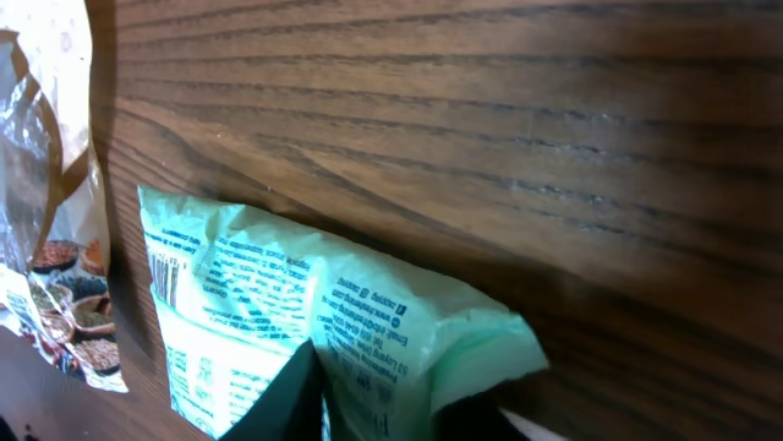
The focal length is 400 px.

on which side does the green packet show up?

left

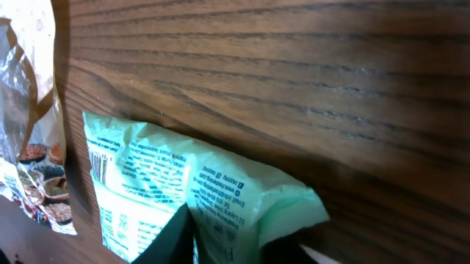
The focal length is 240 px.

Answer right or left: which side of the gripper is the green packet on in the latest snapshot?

left

